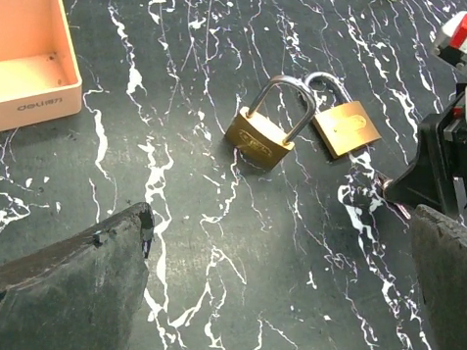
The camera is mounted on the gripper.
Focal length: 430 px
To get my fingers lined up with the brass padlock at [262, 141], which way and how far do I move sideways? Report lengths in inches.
Left by 0.8 in.

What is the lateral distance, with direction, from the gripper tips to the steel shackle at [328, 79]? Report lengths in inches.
Right by 1.9 in.

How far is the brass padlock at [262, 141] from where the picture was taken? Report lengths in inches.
About 15.1 in.

